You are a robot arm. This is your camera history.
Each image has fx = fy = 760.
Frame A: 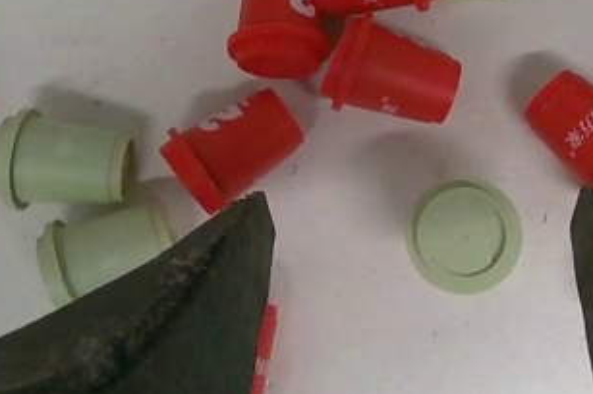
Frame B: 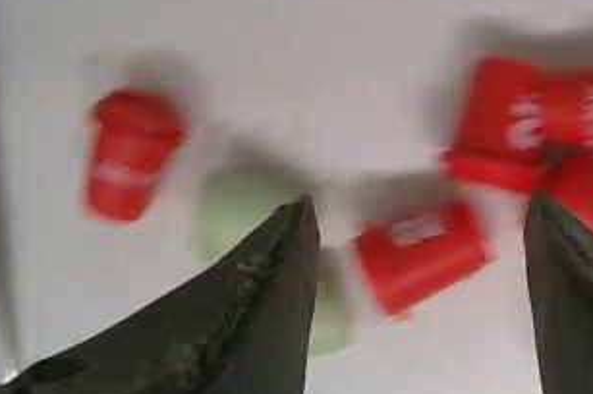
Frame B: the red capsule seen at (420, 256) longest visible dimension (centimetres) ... 4.2
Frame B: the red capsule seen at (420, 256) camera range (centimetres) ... 25.5
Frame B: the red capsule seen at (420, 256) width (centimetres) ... 2.8
